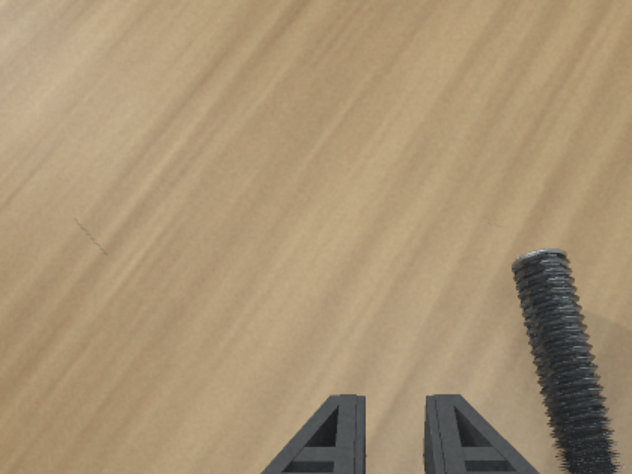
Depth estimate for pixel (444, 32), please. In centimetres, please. 16.4 centimeters
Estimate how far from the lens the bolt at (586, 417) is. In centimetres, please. 10.1 centimeters
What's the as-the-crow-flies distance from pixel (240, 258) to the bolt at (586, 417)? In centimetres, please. 8.6 centimeters
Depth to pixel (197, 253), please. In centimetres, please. 14.9 centimeters
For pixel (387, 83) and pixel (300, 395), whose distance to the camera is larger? pixel (387, 83)
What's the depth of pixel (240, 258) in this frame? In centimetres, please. 14.6 centimeters
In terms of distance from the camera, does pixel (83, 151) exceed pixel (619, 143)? yes
